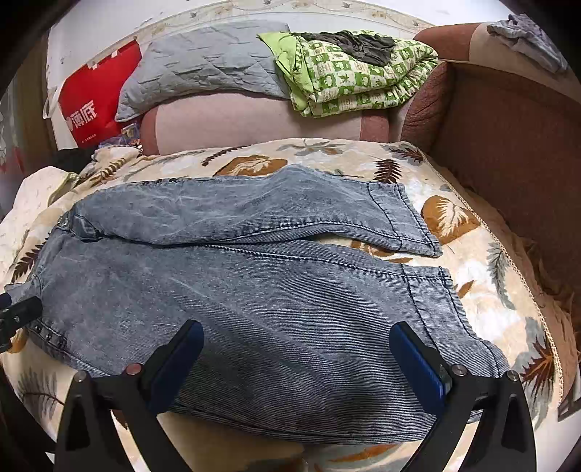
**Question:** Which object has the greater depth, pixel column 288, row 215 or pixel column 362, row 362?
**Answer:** pixel column 288, row 215

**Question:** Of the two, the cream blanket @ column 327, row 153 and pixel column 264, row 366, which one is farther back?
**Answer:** cream blanket @ column 327, row 153

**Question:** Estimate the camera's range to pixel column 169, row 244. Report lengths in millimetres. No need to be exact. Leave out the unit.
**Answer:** 226

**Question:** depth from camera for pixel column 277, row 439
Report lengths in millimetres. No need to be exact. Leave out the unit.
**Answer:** 107

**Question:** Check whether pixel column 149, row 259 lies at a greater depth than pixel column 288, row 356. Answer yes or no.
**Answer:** yes

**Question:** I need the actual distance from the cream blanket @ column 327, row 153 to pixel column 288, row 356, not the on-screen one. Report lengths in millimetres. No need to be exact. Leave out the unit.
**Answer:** 439

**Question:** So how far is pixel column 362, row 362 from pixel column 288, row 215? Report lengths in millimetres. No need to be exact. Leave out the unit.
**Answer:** 146

